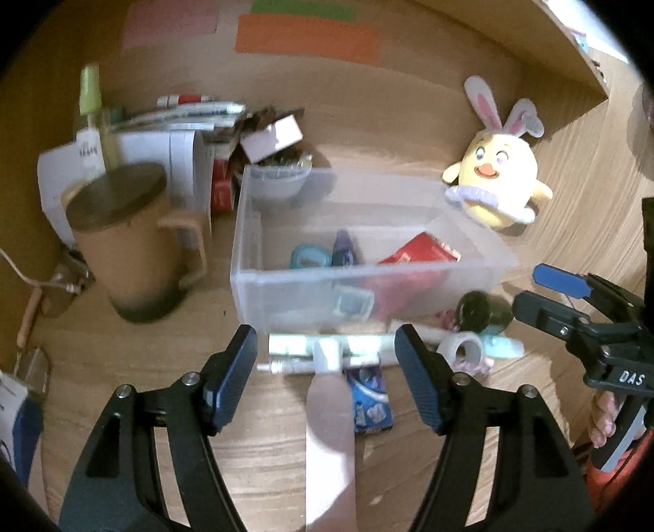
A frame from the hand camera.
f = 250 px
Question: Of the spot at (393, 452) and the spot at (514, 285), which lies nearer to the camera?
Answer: The spot at (393, 452)

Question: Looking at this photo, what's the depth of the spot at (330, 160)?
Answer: 38 centimeters

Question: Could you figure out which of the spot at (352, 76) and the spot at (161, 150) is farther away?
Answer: The spot at (352, 76)

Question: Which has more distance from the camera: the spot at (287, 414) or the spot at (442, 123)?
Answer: The spot at (442, 123)

